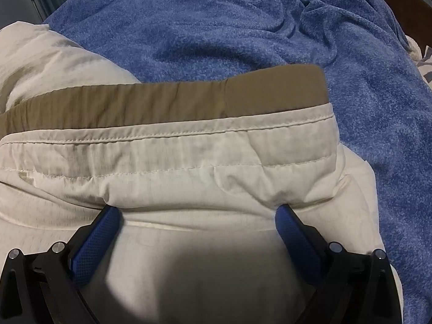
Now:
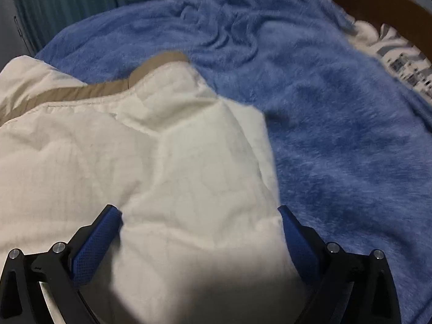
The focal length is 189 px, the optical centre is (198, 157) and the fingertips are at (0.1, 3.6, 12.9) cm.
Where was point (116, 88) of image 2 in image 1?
[203, 107]
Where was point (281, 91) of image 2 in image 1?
[380, 131]
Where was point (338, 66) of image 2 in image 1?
[431, 119]
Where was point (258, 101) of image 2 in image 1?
[361, 139]
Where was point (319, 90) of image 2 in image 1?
[415, 142]
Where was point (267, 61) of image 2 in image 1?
[362, 81]
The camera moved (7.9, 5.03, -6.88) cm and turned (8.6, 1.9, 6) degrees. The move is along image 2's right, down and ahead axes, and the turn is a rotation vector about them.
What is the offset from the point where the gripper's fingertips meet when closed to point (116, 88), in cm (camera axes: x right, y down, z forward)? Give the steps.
In image 1: (203, 107)
Lens distortion: too large to triangulate
Depth: about 16.4 cm
Right of the camera: about -8.0 cm
Down from the camera: about -6.7 cm
From the fingertips = (right, down, depth) - fingertips = (-8.0, -6.7, 16.4) - (0.1, 3.6, 12.9) = (-8.1, -10.3, 3.5) cm
If I closed now, would that point be between the fingertips? no
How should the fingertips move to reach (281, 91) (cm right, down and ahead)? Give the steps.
In image 1: (380, 131)
Lens distortion: too large to triangulate
Depth: about 19.3 cm
Right of the camera: about 9.5 cm
Down from the camera: about -7.6 cm
From the fingertips = (right, down, depth) - fingertips = (9.5, -7.6, 19.3) - (0.1, 3.6, 12.9) = (9.4, -11.2, 6.4) cm
If I closed now, would that point be between the fingertips? no
